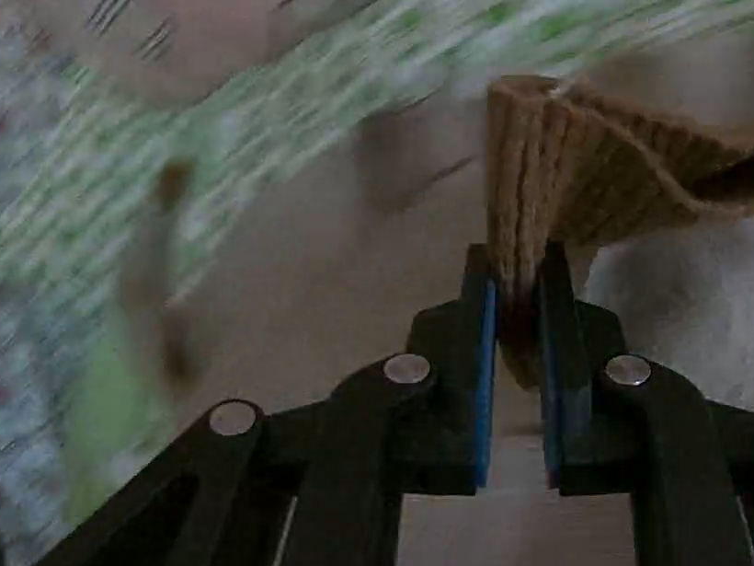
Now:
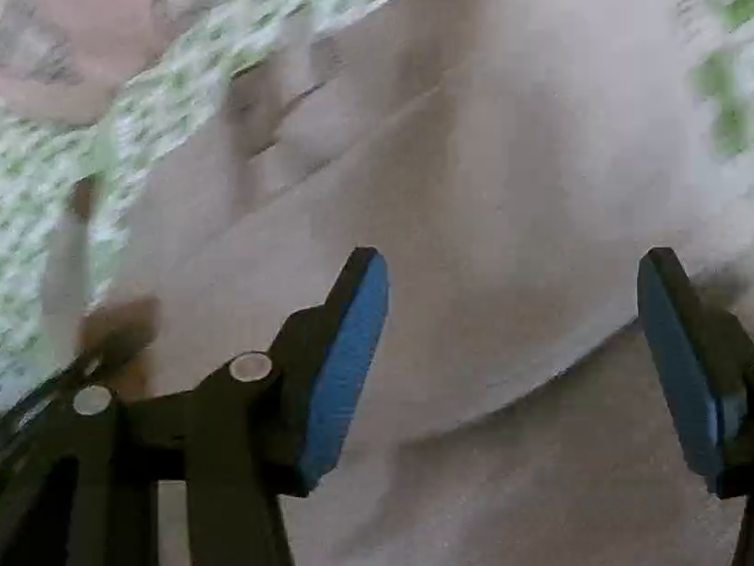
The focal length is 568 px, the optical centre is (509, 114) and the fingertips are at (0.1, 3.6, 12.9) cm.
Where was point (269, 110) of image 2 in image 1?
[407, 177]
